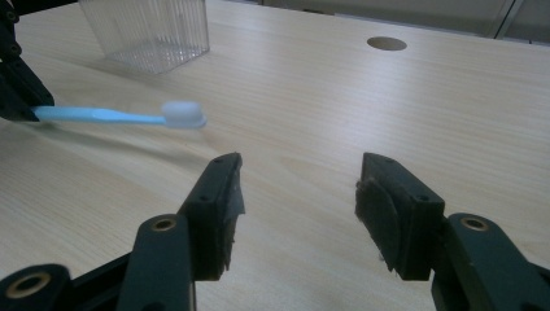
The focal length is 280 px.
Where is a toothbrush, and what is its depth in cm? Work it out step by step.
Position in the image: (122, 117)
Opposite edges: (35, 114), (204, 114)
Apparent size = 204 - 35 = 169 px
Actual size: about 12.5 cm
Distance = focal length * actual size / apparent size = 280 * 12.5 / 169 = 20.7 cm
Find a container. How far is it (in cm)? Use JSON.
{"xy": [145, 30], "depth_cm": 26.3}
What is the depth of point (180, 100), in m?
0.26
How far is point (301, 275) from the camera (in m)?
0.14
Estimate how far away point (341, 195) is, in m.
0.18
